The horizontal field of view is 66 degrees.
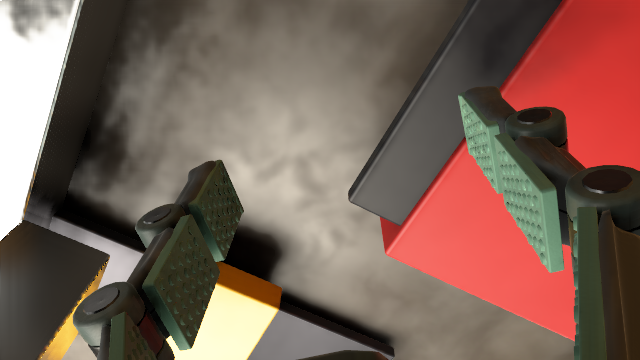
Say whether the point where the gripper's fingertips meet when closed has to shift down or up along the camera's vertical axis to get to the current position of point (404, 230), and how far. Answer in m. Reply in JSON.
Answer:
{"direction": "down", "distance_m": 0.025}

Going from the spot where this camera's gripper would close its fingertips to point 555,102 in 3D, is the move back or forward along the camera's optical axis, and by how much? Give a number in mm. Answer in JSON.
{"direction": "forward", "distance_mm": 24}

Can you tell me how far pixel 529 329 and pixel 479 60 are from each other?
0.257 m

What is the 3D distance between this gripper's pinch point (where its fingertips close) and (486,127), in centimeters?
5.1

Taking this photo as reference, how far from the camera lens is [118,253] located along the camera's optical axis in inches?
13.05

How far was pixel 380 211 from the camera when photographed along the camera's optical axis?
0.745 ft

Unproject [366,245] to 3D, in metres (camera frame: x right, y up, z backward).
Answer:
(0.032, -0.045, -0.340)

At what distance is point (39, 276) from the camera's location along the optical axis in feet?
0.792

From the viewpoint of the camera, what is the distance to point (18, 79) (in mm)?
230

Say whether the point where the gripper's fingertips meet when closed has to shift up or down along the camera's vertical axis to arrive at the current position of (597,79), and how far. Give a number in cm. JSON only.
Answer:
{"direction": "up", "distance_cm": 3.7}

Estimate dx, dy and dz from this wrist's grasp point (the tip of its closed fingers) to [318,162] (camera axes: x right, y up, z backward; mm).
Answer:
(-10, 9, -140)

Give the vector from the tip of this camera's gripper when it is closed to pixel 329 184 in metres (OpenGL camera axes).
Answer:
(-0.002, -0.005, -0.147)

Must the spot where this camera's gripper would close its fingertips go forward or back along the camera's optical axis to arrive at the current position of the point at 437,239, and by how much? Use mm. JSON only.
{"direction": "forward", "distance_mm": 56}

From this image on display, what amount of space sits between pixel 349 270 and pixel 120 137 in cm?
17.8

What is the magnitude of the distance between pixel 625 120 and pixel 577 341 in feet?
0.511

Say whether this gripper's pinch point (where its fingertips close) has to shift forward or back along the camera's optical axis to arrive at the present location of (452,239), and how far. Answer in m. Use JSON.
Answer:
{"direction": "forward", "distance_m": 0.056}

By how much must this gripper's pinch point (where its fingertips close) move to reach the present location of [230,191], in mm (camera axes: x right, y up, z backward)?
(-43, -6, -16)

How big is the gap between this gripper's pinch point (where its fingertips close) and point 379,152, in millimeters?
47

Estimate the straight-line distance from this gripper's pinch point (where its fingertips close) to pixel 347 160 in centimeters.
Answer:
13.9

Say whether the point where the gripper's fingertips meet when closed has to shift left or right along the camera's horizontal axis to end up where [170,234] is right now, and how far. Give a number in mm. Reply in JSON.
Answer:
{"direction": "left", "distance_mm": 53}
